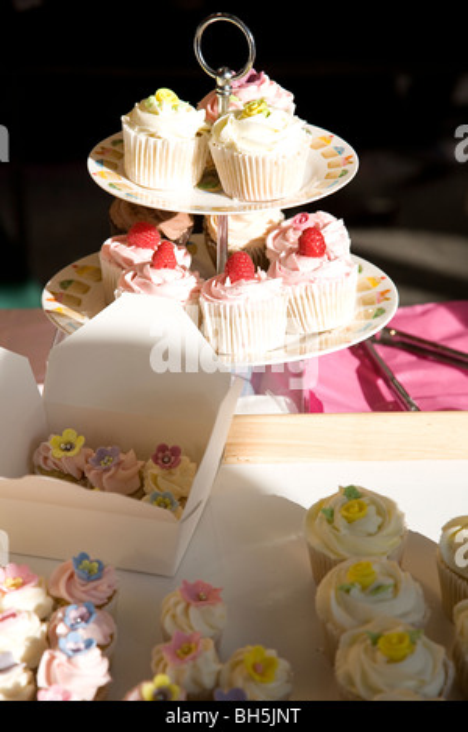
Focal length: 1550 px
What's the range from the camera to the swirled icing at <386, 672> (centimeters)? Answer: 99.6 cm
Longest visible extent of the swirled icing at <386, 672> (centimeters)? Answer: 7.5 cm
